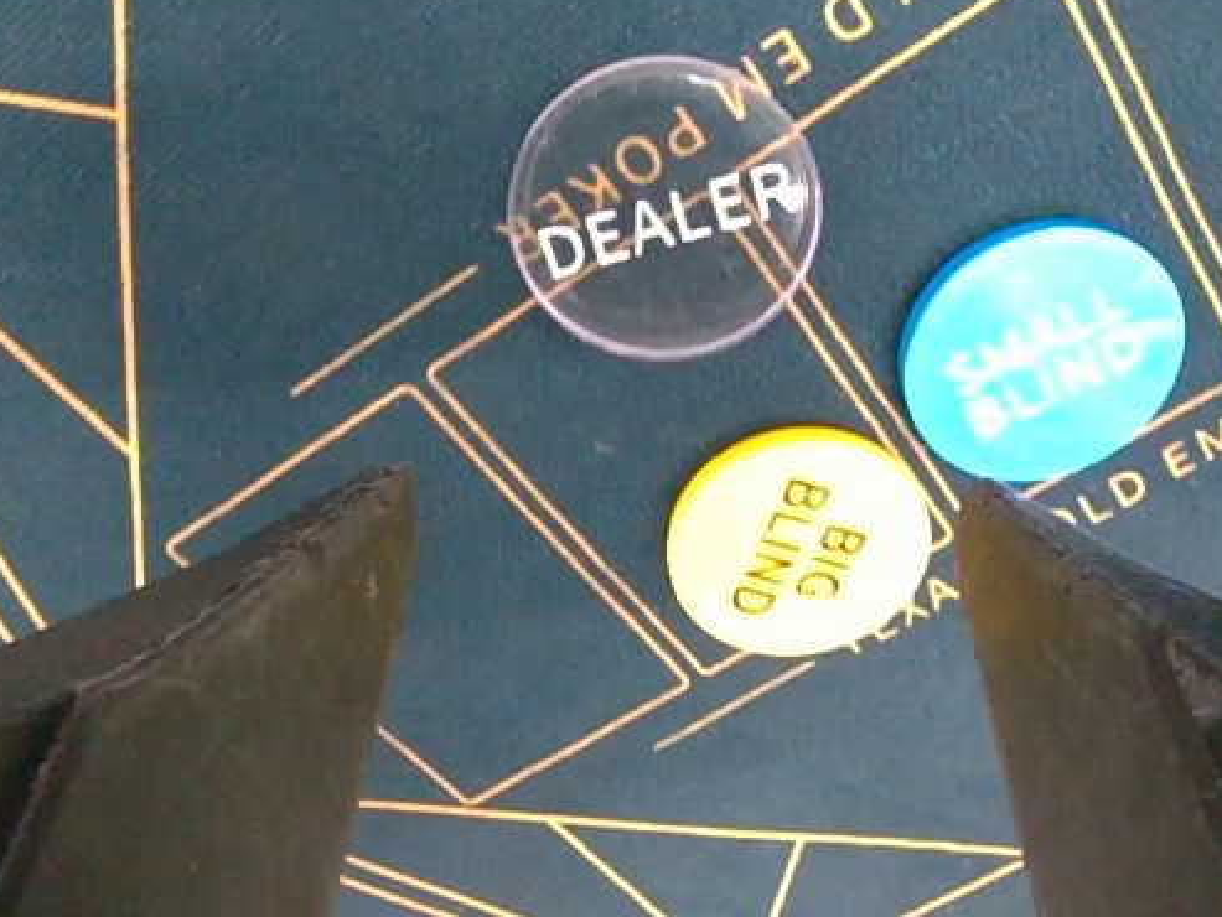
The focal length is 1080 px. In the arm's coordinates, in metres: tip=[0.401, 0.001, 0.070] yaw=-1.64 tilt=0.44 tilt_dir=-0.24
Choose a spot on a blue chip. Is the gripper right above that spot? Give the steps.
Blue chip: pixel (1042, 350)
Where the gripper would land: (663, 366)
Gap right in the picture ≈ 0.066 m
Gap up in the picture ≈ 0.004 m
Picture right, in the arm's axes = (cos(yaw), sin(yaw)) = (cos(-1.64), sin(-1.64)) = (-0.069, -0.998)
Picture up, in the arm's axes = (-sin(yaw), cos(yaw)) = (0.998, -0.069)
Move = gap right × picture right + gap up × picture up = 0.066 × (-0.069, -0.998) + 0.004 × (0.998, -0.069) = (-0.001, -0.066) m
Goal = tip + move = (0.401, 0.001) + (-0.001, -0.066) = (0.400, -0.065) m
Length of the move = √((-0.001)² + (-0.066)²) = 0.066 m
Lined up (within 0.02 m)? 0.066 ≥ 0.02, so no
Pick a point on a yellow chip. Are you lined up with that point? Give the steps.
Yellow chip: pixel (799, 516)
Where the gripper would land: (663, 366)
Gap right in the picture ≈ 0.024 m
Gap up in the picture ≈ -0.030 m
Picture right, in the arm's axes = (cos(yaw), sin(yaw)) = (cos(-1.64), sin(-1.64)) = (-0.069, -0.998)
Picture up, in the arm's axes = (-sin(yaw), cos(yaw)) = (0.998, -0.069)
Move = gap right × picture right + gap up × picture up = 0.024 × (-0.069, -0.998) + (-0.030) × (0.998, -0.069) = (-0.032, -0.022) m
Goal = tip + move = (0.401, 0.001) + (-0.032, -0.022) = (0.369, -0.021) m
Length of the move = √((-0.032)² + (-0.022)²) = 0.039 m
Lined up (within 0.02 m)? 0.039 ≥ 0.02, so no
